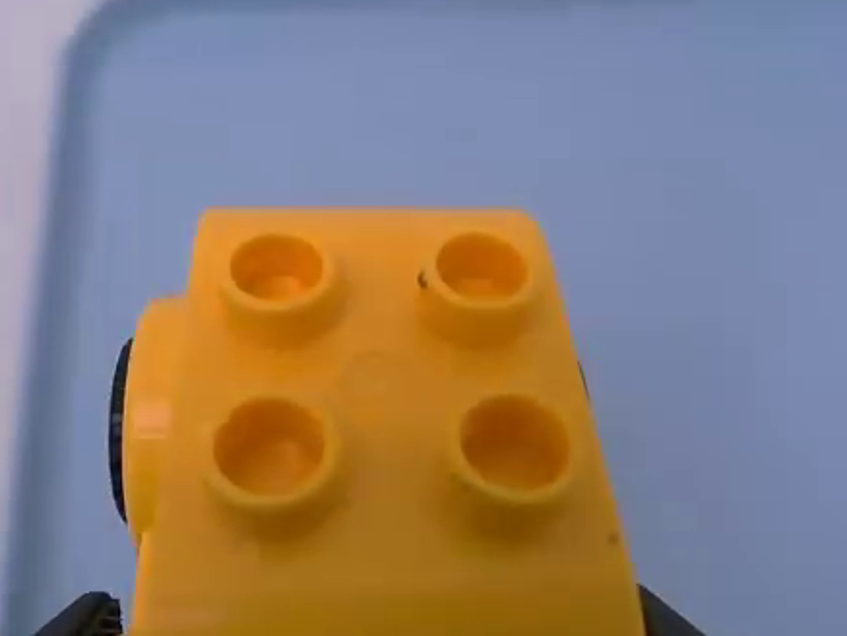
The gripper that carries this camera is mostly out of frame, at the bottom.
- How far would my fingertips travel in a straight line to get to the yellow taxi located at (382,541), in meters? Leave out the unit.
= 0.034
